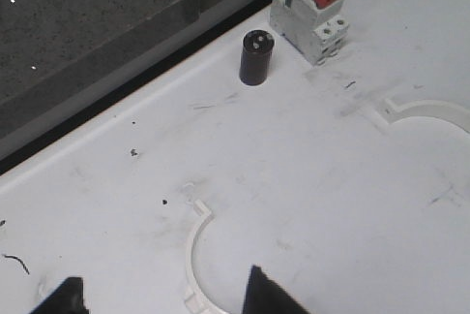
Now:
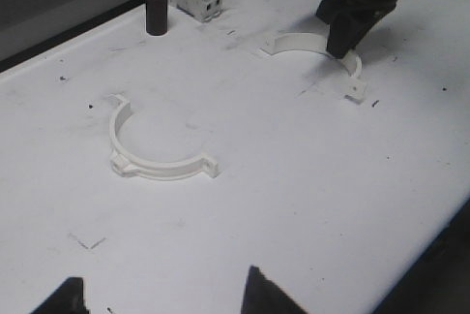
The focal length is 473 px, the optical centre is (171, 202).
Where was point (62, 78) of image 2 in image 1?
[133, 151]
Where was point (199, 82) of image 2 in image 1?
[300, 172]
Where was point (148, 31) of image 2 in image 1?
[242, 79]
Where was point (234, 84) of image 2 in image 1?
[344, 179]
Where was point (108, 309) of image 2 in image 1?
out of view
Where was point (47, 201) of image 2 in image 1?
out of view
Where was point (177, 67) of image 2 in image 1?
[274, 142]
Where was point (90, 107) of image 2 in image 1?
[164, 202]
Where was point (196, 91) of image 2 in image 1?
[295, 186]
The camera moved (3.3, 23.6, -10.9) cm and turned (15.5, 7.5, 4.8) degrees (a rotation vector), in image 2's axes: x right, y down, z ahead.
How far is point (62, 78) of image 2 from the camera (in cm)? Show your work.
Same point in image 1: (133, 151)
Lens distortion: small
With the camera's turn undone = (133, 151) rotated by (-15.5, -7.5, -4.8) degrees = (70, 286)
Disparity in y = 286 − 78 = 208 px
Pixels from centre = 286 − 202 = 84 px
Depth = (focal length × move down − pixels from centre × move ahead) / disparity = (473 × 23.6 − 84 × (-10.9)) / 208 = (11162.8 − (-915.6)) / 208 = 12078.4 / 208 = 58.1 cm
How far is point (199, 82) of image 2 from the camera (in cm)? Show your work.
Same point in image 1: (300, 172)
Lens distortion: small
With the camera's turn undone = (300, 172) rotated by (-15.5, -7.5, -4.8) degrees = (239, 292)
Disparity in y = 292 − 82 = 210 px
Pixels from centre = 292 − 202 = 90 px
Depth = (focal length × move down − pixels from centre × move ahead) / disparity = (473 × 23.6 − 90 × (-10.9)) / 210 = (11162.8 − (-981)) / 210 = 12143.8 / 210 = 57.8 cm
